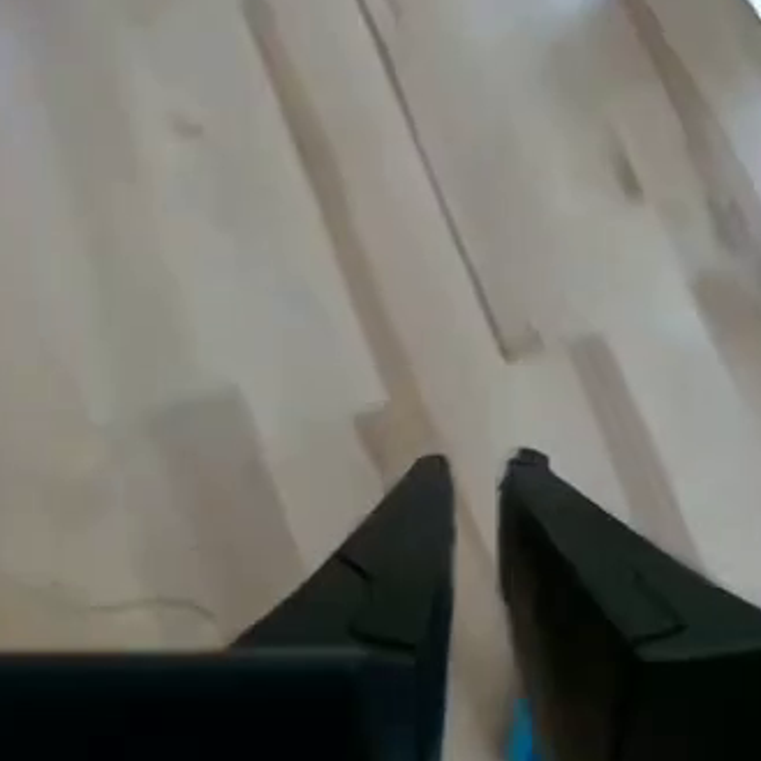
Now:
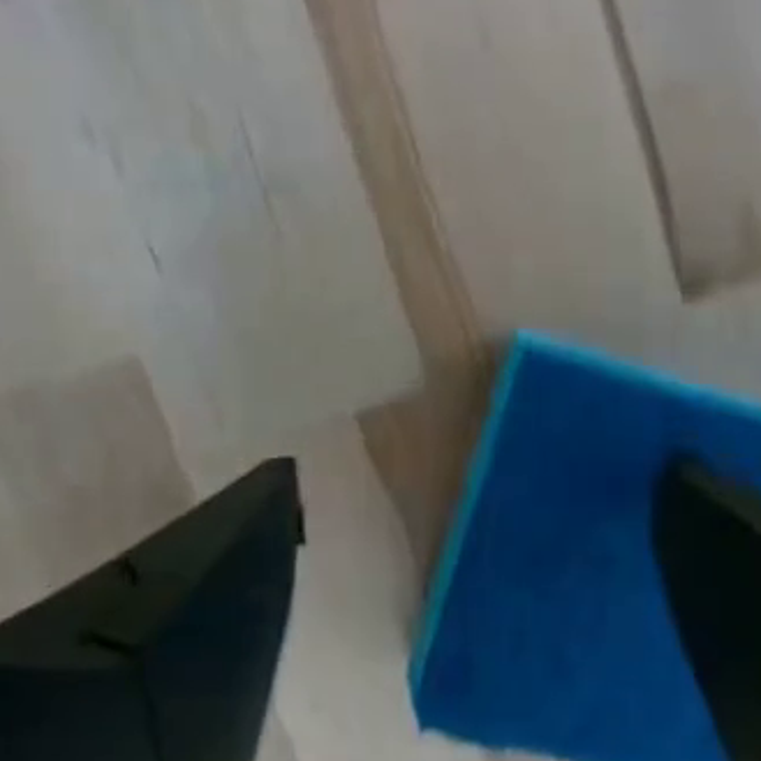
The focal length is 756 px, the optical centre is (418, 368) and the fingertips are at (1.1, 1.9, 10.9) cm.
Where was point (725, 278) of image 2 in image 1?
[523, 351]
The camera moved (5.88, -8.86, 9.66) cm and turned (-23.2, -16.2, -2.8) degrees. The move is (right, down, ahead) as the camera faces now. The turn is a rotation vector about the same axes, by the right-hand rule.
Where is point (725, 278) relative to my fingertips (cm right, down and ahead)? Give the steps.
In image 1: (523, 351)
Lens distortion: small
With the camera's turn undone = (523, 351) rotated by (23.2, 16.2, 2.8) degrees = (793, 17)
Parallax in y = 17 - 278 = -261 px
Pixels from centre = 17 - 368 = -351 px
Depth = (focal length × move down - pixels from centre × move ahead) / parallax = (756 × (-8.86) - (-351) × 9.66) / (-261) = (-6698.16 - (-3390.66)) / (-261) = -3307.5 / (-261) = 12.7 cm
Right of the camera = (x - centre x) × depth / focal length = (725 - 418) × 12.7 / 756 = 5.2 cm
Down from the camera = (y - centre y) × depth / focal length = (278 - 368) × 12.7 / 756 = -1.5 cm
From the fingertips = (right, down, depth) - fingertips = (5.2, -1.5, 12.7) - (1.1, 1.9, 10.9) = (4.1, -3.4, 1.8) cm
Between the fingers? no
